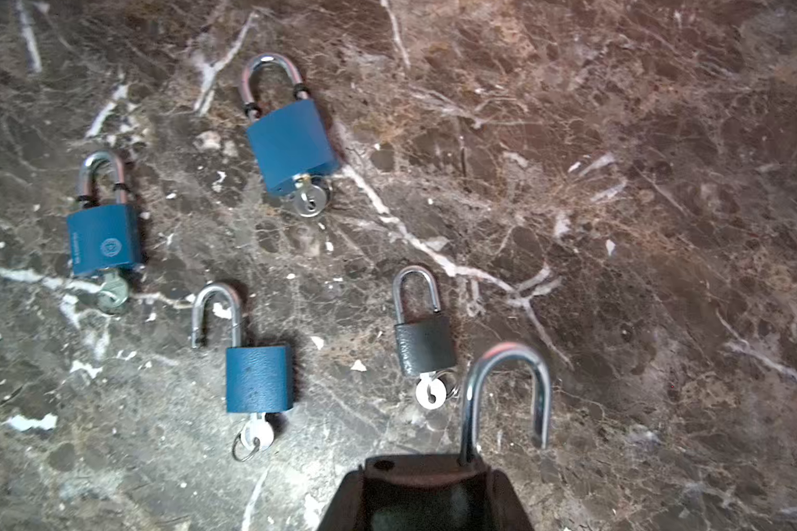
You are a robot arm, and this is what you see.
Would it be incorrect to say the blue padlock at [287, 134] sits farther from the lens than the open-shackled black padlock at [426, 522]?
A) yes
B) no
B)
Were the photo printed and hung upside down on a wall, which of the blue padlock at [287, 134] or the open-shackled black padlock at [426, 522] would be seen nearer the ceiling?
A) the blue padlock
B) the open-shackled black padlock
B)
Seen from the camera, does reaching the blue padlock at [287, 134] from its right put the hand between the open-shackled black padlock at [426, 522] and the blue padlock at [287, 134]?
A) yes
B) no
A)
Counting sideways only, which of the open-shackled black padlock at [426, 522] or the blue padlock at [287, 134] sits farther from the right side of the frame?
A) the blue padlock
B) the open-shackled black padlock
A)
